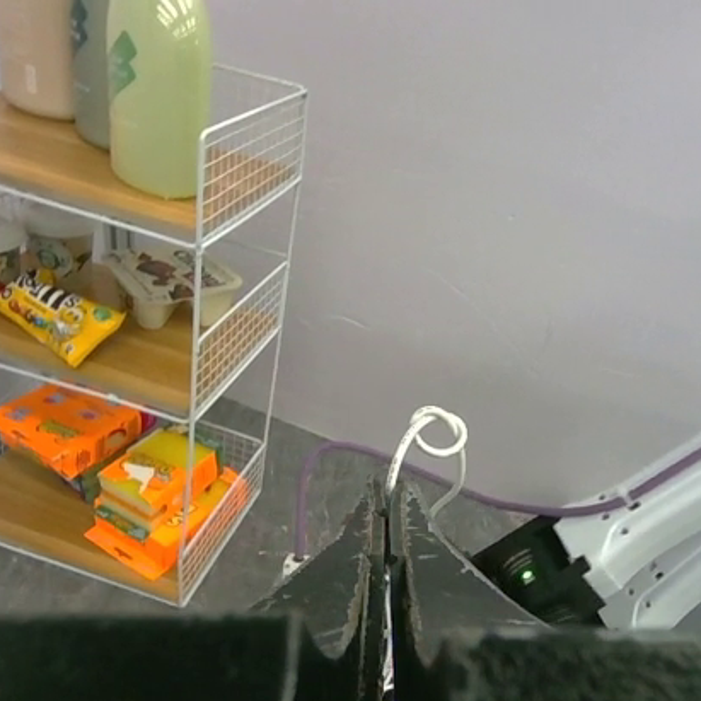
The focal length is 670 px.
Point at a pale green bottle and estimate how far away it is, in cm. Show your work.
Location: (157, 38)
Edge pixels: (110, 98), (208, 98)
Size in pixels = 208 − 110 = 98 px
Actual size ≈ 6.8 cm
Distance from the camera = focal length × actual size ÷ size in pixels = 670 × 6.8 ÷ 98 = 46.5 cm
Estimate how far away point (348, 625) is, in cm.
7.9
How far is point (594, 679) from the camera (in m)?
0.032
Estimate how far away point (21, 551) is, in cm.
70.5
